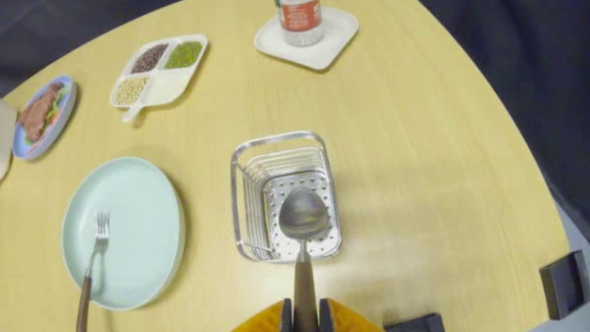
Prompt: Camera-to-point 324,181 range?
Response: 31.4 centimeters from the camera.

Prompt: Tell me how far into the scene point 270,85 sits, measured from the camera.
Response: About 40.0 centimeters.

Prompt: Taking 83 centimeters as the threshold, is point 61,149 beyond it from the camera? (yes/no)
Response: No.

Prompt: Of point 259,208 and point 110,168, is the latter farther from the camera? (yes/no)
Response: Yes.

